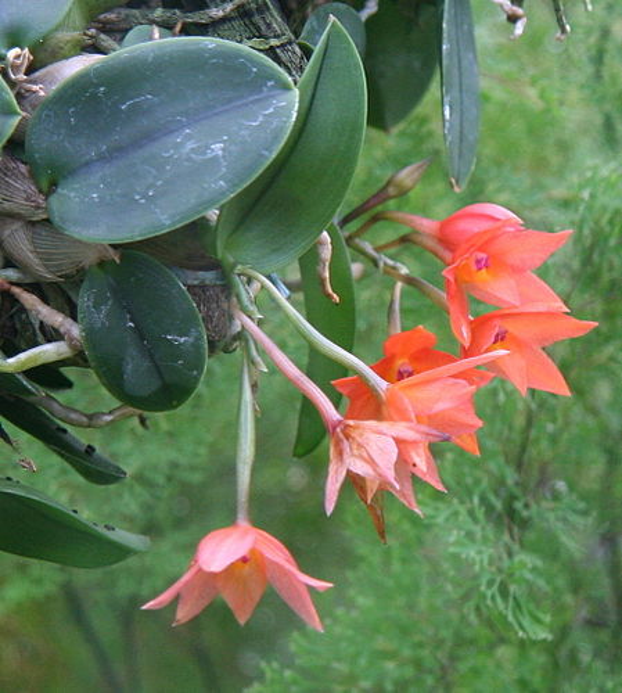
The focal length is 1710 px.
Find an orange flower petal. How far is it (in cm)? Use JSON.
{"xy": [243, 585], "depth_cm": 46.4}
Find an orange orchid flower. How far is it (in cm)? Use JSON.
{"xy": [241, 577], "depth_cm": 46.3}
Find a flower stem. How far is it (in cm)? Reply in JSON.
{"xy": [244, 438], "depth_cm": 45.4}
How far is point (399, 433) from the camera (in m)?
0.42
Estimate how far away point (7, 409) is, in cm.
49.9
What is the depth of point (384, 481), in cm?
42.1
